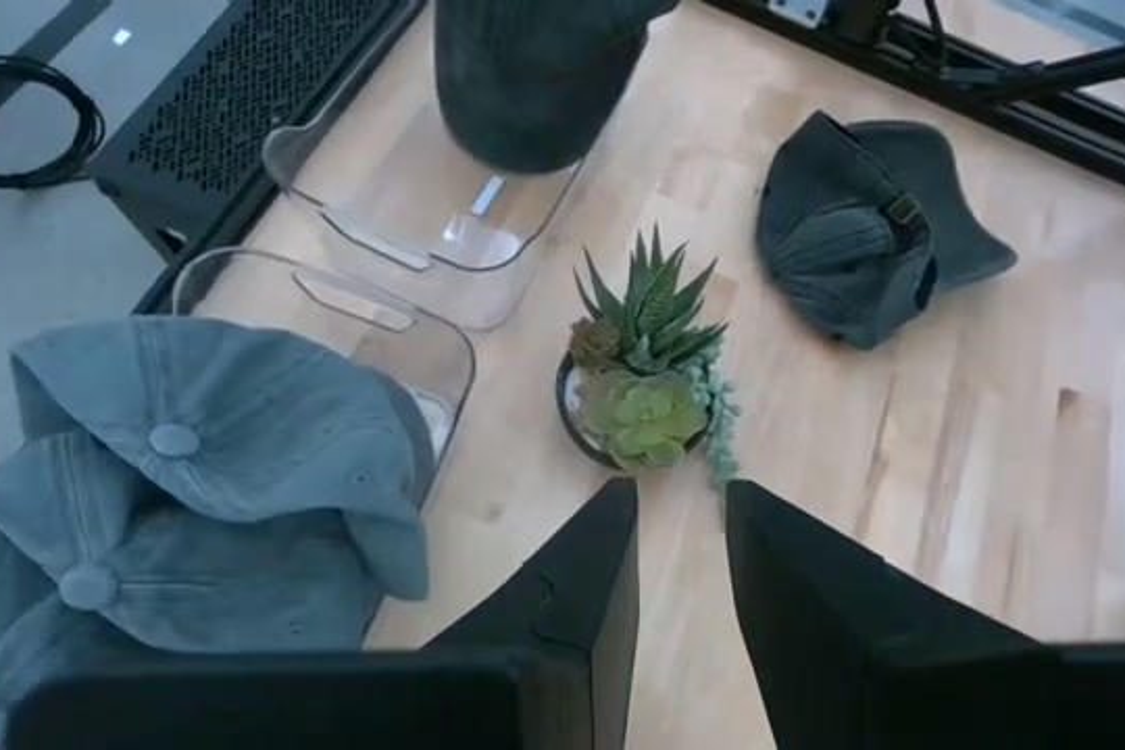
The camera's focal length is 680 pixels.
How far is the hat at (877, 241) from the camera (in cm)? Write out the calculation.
Physical size ≈ 17.8 cm
Opposite edges: (806, 123), (920, 312)
Size in the image = √((920 - 806)² + (312 - 123)²) = 221 px
Depth = focal length × physical size / size in the image = 680 × 17.8 / 221 = 54.8 cm
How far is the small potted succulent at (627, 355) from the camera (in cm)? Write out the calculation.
Physical size ≈ 9.7 cm
Opposite edges: (568, 354), (718, 359)
Size in the image = √((718 - 568)² + (359 - 354)²) = 150 px
Depth = focal length × physical size / size in the image = 680 × 9.7 / 150 = 44.0 cm
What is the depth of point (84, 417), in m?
0.252
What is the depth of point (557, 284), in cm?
51.5
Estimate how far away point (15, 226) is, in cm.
134.1
